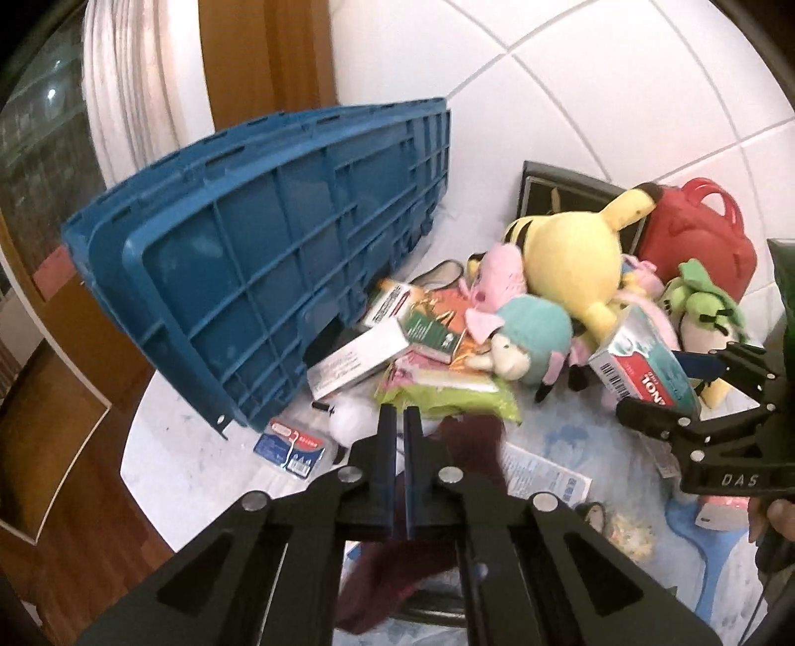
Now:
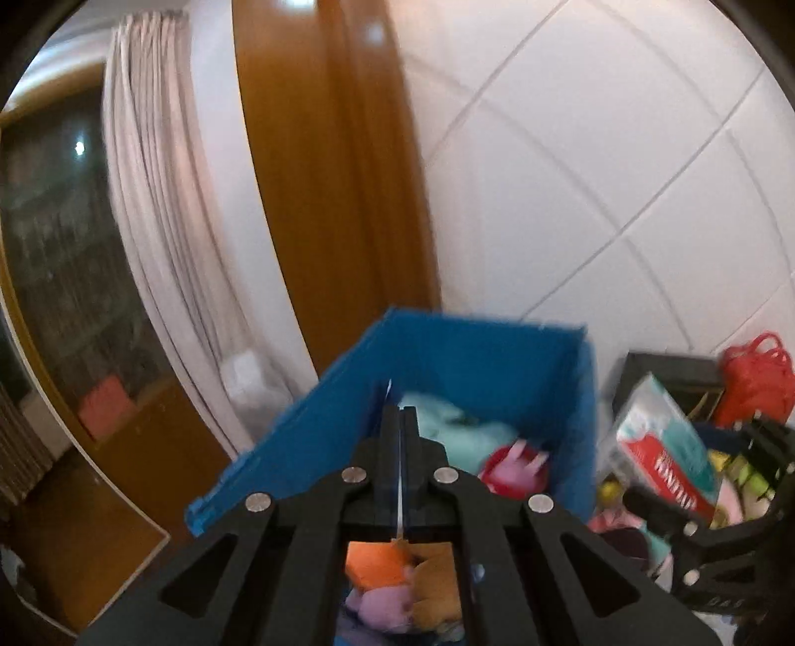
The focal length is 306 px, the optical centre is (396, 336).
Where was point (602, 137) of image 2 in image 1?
out of view
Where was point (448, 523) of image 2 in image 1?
on the gripper
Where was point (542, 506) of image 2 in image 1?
on the gripper
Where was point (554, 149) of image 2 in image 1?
out of view
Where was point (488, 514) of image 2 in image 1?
on the gripper
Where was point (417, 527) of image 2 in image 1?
on the gripper
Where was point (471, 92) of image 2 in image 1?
out of view
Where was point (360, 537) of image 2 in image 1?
on the gripper
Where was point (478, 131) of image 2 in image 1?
out of view
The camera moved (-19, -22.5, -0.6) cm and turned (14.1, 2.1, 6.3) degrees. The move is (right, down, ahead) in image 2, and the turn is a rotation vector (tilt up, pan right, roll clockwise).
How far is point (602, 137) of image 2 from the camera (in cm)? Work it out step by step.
In image 1: out of view, so can't triangulate
Depth by eye ≈ 23.9 cm
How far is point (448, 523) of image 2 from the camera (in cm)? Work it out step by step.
In image 1: it moves with the camera, so can't triangulate
Depth by eye ≈ 6.5 cm
